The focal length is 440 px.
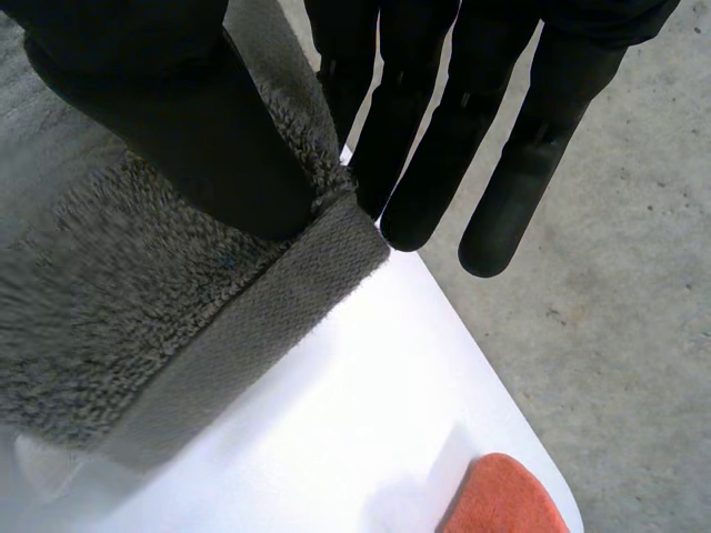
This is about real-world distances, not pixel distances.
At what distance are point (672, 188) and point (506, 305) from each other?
0.756 feet

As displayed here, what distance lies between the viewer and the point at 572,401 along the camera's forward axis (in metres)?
0.565

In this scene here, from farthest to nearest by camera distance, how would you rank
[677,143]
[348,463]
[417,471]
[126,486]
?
[677,143] → [417,471] → [348,463] → [126,486]

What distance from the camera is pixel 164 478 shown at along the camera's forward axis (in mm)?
177

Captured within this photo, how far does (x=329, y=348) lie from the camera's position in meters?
0.315

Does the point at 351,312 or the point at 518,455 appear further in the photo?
the point at 518,455

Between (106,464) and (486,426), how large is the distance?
1.290ft

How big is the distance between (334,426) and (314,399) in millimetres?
22

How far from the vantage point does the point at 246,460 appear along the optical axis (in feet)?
0.693

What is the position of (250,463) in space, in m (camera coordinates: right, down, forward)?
(-0.049, 0.098, 0.212)

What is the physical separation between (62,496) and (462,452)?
0.322 m

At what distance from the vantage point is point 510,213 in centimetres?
11.9

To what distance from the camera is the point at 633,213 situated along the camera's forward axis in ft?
1.660

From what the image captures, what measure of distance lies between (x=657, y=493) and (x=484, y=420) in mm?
273

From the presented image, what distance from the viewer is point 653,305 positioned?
20.14 inches

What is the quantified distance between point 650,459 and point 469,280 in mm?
310

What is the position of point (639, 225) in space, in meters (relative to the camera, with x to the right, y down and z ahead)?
(0.335, -0.043, 0.505)

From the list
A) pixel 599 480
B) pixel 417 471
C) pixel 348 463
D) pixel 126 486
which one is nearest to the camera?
pixel 126 486

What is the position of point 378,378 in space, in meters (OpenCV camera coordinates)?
(0.021, 0.091, 0.345)

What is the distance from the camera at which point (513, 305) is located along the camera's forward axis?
57.8cm

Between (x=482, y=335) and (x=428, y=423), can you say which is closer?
(x=428, y=423)

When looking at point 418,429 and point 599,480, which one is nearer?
point 418,429

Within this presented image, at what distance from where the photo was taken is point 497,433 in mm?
476
